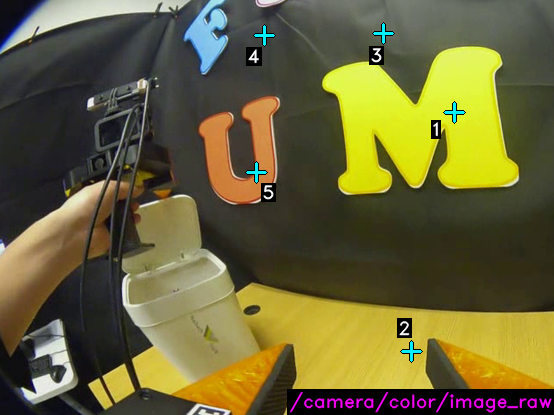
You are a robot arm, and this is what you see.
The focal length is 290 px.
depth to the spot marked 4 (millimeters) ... 607
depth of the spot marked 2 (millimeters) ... 446
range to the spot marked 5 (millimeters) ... 707
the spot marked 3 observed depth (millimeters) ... 431
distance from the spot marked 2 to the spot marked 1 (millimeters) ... 538
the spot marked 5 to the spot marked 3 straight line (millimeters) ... 473
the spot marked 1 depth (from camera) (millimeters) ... 389
